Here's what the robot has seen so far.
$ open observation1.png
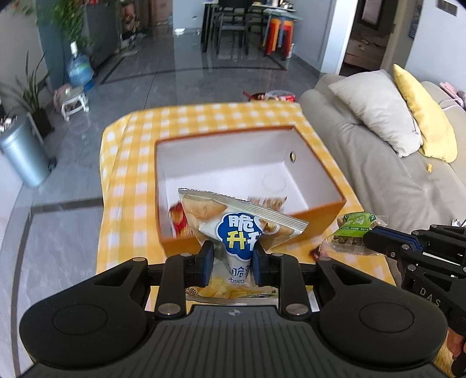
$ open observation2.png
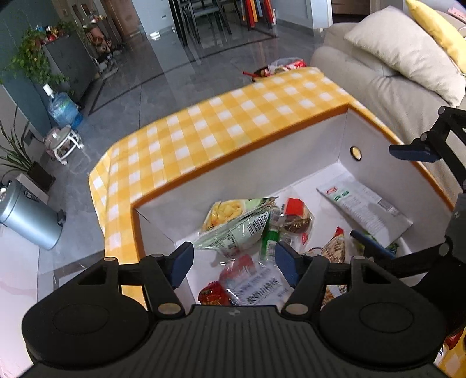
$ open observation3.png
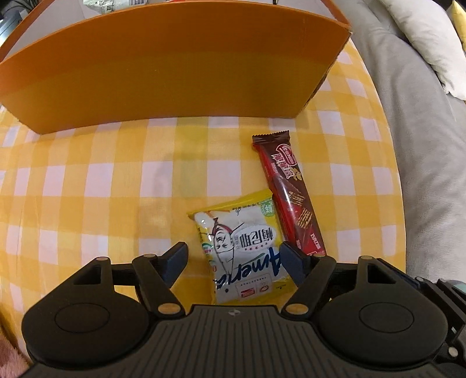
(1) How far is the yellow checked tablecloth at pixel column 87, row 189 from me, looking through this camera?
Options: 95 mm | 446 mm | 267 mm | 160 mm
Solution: 160 mm
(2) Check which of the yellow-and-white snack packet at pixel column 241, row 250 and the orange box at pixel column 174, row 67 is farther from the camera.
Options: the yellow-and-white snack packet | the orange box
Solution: the yellow-and-white snack packet
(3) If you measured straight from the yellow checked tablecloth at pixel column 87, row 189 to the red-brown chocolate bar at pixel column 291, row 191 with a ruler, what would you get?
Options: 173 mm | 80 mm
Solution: 173 mm
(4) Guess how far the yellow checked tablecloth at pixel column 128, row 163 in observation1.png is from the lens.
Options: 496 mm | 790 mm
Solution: 496 mm
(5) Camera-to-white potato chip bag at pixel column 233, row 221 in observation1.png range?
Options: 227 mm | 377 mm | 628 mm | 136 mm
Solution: 136 mm
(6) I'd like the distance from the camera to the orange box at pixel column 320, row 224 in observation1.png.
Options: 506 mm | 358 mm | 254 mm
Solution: 358 mm
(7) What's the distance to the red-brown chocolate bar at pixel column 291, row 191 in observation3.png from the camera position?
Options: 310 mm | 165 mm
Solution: 165 mm
